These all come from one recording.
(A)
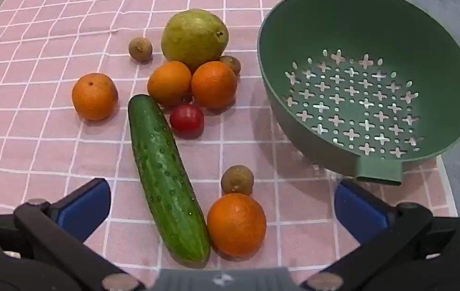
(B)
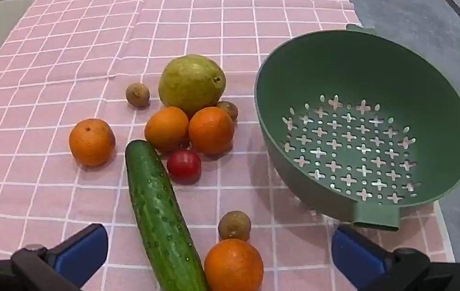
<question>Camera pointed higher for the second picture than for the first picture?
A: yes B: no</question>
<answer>A: yes</answer>
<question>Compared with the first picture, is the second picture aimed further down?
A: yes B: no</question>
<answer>B: no</answer>
